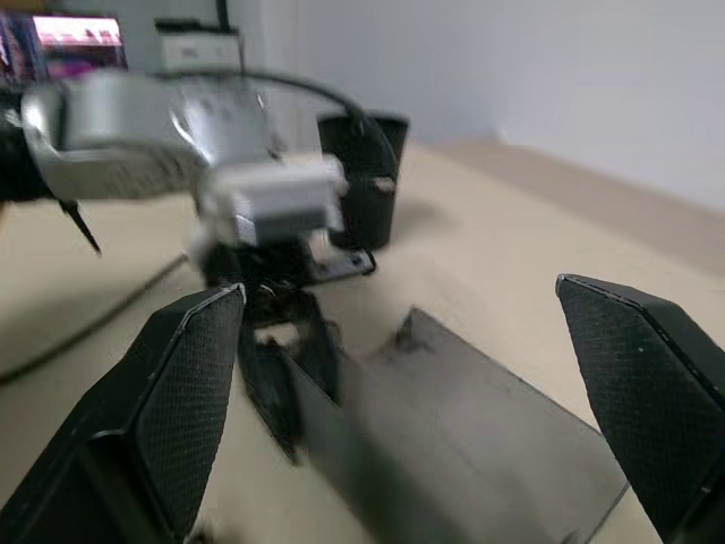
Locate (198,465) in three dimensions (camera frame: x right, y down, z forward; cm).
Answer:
(-2.6, 3.2, 7.4)

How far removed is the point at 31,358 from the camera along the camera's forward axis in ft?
0.92

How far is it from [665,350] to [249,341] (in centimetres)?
18.5

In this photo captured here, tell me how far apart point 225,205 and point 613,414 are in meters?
0.16

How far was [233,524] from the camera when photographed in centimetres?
19.1

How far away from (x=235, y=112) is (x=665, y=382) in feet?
0.71

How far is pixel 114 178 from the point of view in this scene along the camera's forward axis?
0.23 m

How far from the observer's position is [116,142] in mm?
211

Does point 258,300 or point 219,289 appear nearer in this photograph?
point 219,289

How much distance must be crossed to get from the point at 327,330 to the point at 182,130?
0.401 ft

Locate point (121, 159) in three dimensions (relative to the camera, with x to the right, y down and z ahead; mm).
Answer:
(-116, -56, 217)

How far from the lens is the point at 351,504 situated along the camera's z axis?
201 mm

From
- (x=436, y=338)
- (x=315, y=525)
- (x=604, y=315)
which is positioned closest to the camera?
(x=604, y=315)

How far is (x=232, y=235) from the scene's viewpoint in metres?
0.20

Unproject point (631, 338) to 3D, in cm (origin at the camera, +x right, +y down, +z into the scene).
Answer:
(4.6, 1.1, 7.4)

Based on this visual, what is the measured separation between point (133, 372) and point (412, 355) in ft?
0.77

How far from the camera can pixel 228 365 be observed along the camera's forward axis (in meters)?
0.09

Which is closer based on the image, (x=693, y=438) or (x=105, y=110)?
(x=693, y=438)

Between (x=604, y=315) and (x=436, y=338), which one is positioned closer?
(x=604, y=315)

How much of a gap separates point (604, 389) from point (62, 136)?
0.819 feet

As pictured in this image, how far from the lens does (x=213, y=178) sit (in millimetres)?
206

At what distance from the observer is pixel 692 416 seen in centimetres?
6.2

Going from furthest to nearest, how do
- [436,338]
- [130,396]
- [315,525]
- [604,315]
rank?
[436,338], [315,525], [604,315], [130,396]
